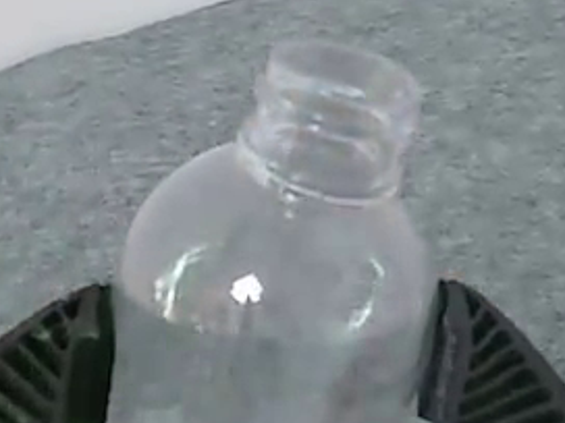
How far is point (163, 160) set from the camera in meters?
0.410

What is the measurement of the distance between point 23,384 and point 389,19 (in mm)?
399

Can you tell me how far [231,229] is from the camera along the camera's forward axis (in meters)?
0.129

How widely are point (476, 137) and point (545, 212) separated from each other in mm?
51

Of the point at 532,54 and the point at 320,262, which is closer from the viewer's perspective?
the point at 320,262

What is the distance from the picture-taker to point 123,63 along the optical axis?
47.2cm

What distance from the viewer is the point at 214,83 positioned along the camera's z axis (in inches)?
17.69

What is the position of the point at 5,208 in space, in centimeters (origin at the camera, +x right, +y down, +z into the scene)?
(-11.8, -0.1, 39.7)

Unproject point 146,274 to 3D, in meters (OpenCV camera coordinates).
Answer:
(-0.019, 0.009, 0.129)

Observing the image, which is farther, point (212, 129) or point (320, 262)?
point (212, 129)

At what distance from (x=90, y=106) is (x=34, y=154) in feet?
0.130

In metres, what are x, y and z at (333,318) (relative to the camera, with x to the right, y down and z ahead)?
(0.007, 0.014, 0.126)

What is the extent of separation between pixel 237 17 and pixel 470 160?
0.542 ft

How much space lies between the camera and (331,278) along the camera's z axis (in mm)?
127

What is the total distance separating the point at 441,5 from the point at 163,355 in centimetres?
38.9

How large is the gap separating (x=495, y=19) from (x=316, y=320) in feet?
1.227

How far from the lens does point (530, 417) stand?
10.4 cm

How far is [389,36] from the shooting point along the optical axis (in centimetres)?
46.8

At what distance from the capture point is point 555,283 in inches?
13.45

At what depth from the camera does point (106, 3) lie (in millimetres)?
488
